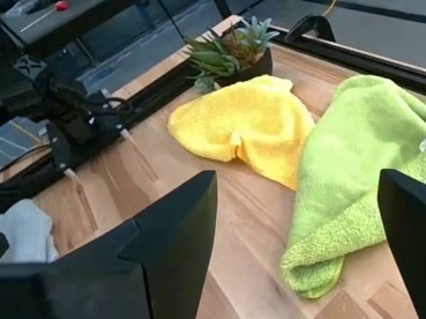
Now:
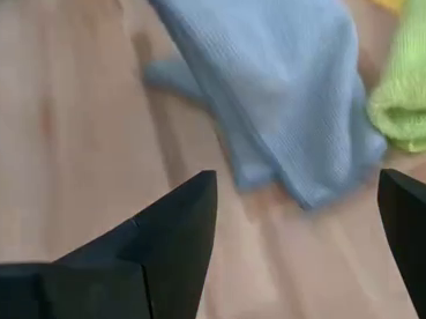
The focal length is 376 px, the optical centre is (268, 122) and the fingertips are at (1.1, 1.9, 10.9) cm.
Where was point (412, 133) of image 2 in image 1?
[311, 283]
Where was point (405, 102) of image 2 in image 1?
[303, 260]
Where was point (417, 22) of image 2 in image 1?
[305, 197]
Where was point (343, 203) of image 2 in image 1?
out of view
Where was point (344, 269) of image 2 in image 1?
out of view
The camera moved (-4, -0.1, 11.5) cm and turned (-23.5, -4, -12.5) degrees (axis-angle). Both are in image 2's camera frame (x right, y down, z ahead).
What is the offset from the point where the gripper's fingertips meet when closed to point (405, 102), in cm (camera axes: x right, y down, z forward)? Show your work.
Match in image 1: (303, 260)
Lens distortion: small
Corrected for the turn = (303, 260) rotated by (23.5, 4, 12.5) degrees = (314, 108)
Parallax in x = 314 - 405 = -91 px
Pixels from centre = 314 - 268 = 46 px
Depth = (focal length * move right - pixels from centre * move ahead) / parallax = (376 * (-4) - 46 * 11.5) / (-91) = (-1504 - 529) / (-91) = -2033 / (-91) = 22.3 cm
Right of the camera = (x - centre x) * depth / focal length = (405 - 268) * 22.3 / 376 = 8.1 cm
Down from the camera = (y - centre y) * depth / focal length = (102 - 122) * 22.3 / 376 = -1.2 cm
From the fingertips = (right, down, depth) - fingertips = (8.1, -1.2, 22.3) - (1.1, 1.9, 10.9) = (7.0, -3.1, 11.4) cm
Would the fingertips close on that exact spot? no
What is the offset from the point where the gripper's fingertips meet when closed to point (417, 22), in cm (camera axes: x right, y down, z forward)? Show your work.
Match in image 1: (305, 197)
Lens distortion: small
Corrected for the turn = (305, 197) rotated by (23.5, 4, 12.5) degrees = (332, 51)
Parallax in x = 332 - 417 = -85 px
Pixels from centre = 332 - 268 = 64 px
Depth = (focal length * move right - pixels from centre * move ahead) / parallax = (376 * (-4) - 64 * 11.5) / (-85) = (-1504 - 736) / (-85) = -2240 / (-85) = 26.4 cm
Right of the camera ~ 10.6 cm
Down from the camera ~ -7.1 cm
From the fingertips = (right, down, depth) - fingertips = (10.6, -7.1, 26.4) - (1.1, 1.9, 10.9) = (9.5, -9.0, 15.5) cm
Would the fingertips close on that exact spot? no
